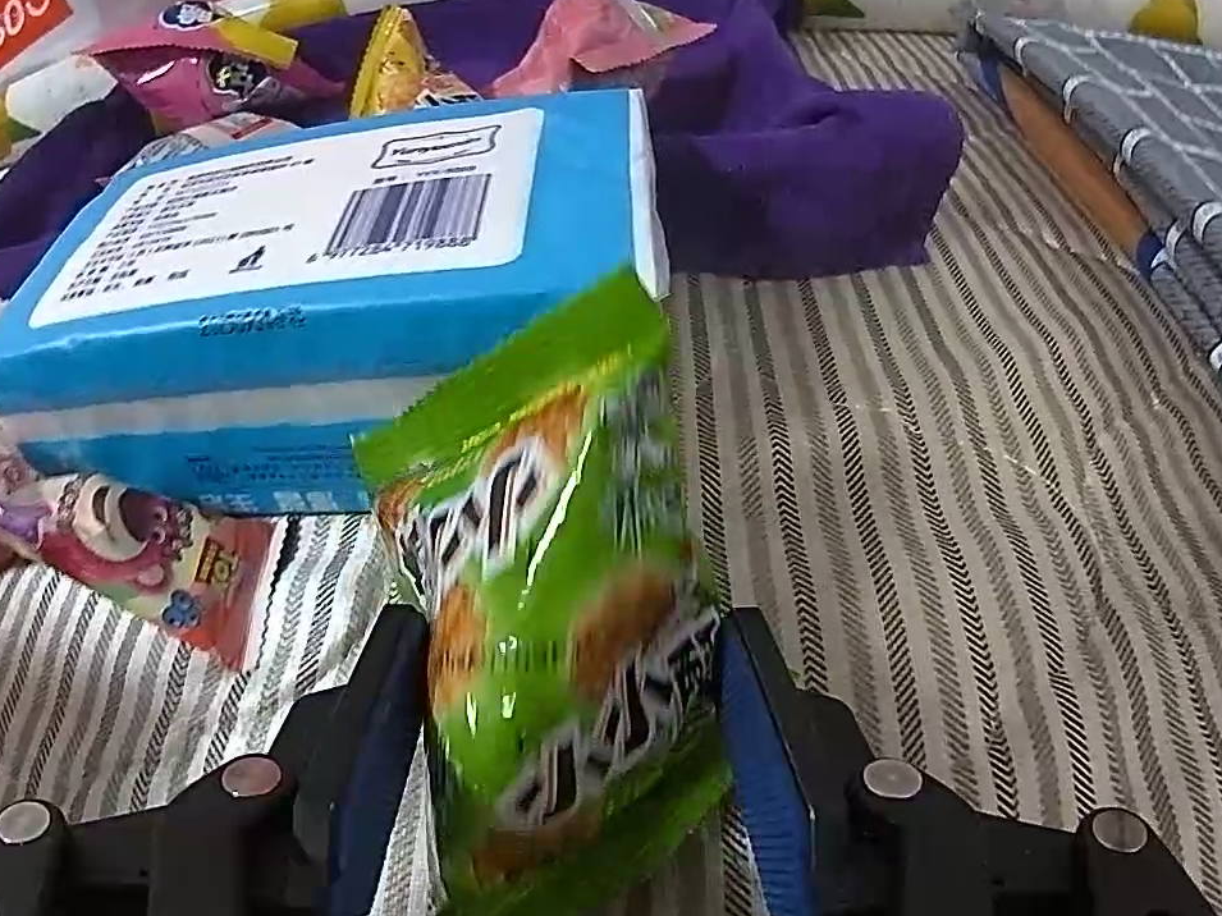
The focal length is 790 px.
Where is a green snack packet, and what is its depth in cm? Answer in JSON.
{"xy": [531, 488], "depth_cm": 10.2}
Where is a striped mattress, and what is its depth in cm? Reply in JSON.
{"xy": [993, 505], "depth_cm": 15.1}
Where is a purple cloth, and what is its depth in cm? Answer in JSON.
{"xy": [781, 170], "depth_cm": 19.3}
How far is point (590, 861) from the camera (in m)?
0.101
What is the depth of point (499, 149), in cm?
15.8
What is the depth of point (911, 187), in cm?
19.5
